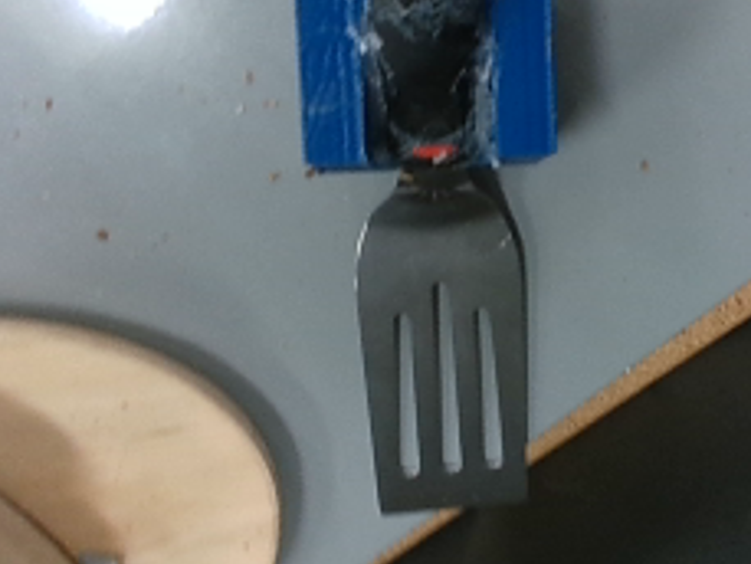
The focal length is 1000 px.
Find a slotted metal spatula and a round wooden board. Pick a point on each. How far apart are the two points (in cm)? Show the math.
Slotted metal spatula: pixel (441, 250), depth ~ 25.2 cm
Round wooden board: pixel (142, 467), depth ~ 25.2 cm
Difference across the image ~ 9.2 cm
Depth difference = 25.2 - 25.2 = 0.0 cm
Straight-line distance = sqrt(difference across the image**2 + depth difference**2) = sqrt(9.2**2 + 0.0**2) = 9.2 cm
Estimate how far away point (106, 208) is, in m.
0.24
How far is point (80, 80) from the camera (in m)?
0.23
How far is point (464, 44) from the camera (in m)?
0.19
